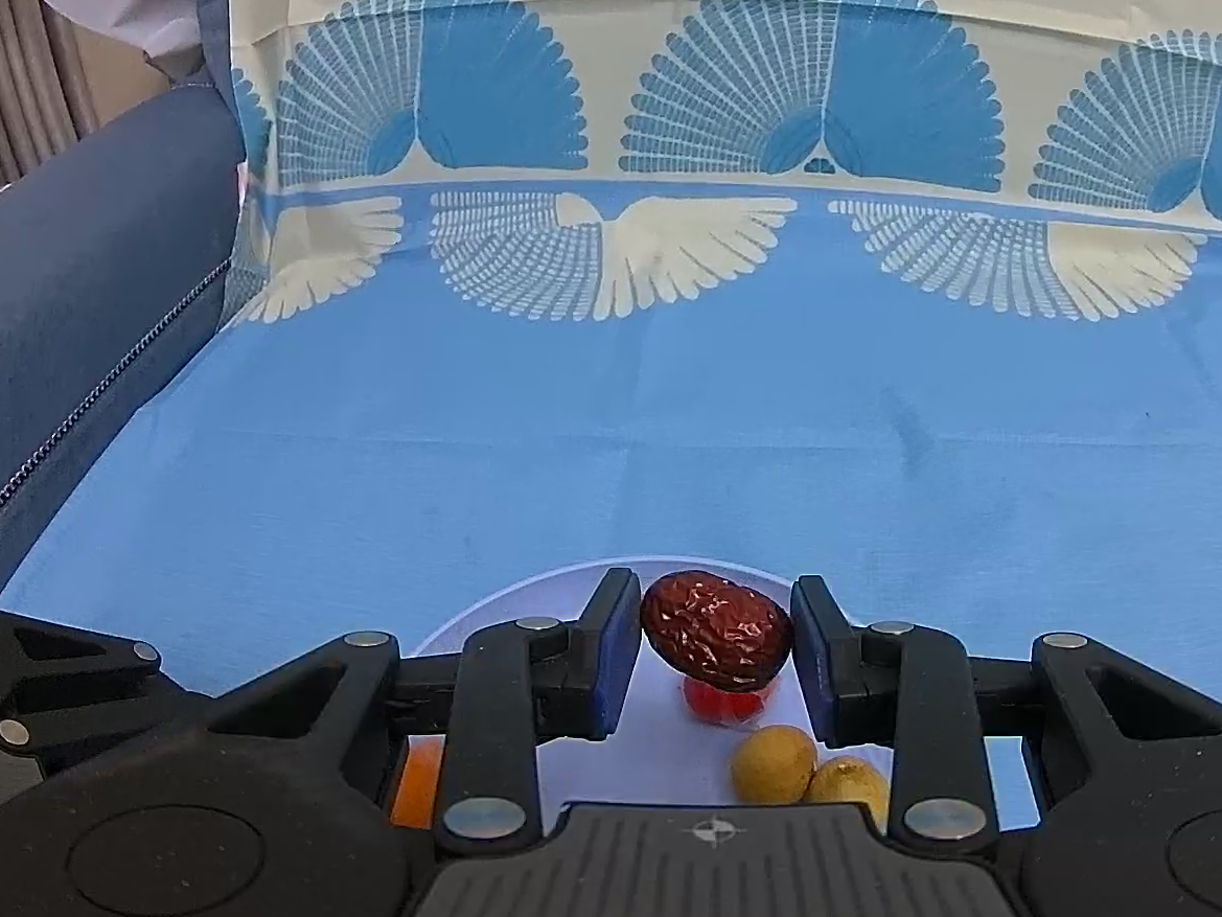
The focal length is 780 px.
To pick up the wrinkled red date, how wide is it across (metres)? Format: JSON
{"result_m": 0.018}
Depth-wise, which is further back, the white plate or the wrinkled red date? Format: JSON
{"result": "white plate"}
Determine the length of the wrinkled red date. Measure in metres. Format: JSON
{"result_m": 0.026}
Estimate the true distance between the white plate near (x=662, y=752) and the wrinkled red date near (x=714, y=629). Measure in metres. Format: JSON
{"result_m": 0.156}
